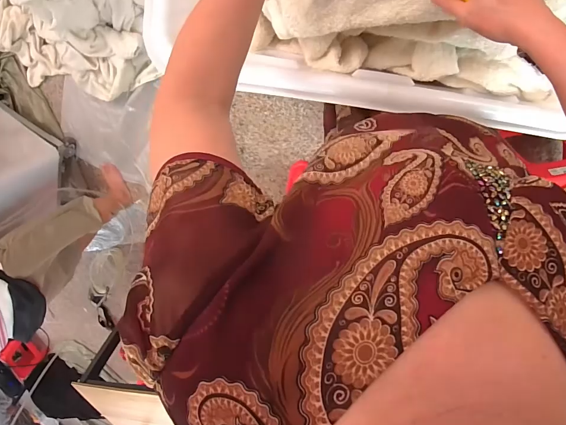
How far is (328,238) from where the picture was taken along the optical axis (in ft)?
0.748

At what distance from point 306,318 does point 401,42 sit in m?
0.472

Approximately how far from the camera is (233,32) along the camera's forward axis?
0.297 meters

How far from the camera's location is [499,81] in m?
0.442

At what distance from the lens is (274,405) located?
15.1 cm

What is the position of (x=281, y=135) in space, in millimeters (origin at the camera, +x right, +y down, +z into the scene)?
(-10, -289, 1370)

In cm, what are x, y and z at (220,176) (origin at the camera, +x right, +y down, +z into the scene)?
(-4.2, -2.4, 24.2)

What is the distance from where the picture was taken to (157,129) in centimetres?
28.2

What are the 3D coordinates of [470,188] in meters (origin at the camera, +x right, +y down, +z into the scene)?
(0.129, -0.015, 0.228)

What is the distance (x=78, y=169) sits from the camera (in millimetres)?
1665

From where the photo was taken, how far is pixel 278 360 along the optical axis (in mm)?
162

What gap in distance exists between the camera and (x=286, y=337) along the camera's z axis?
169 mm

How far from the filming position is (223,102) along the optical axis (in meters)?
0.317

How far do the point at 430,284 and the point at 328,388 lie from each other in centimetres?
8.0
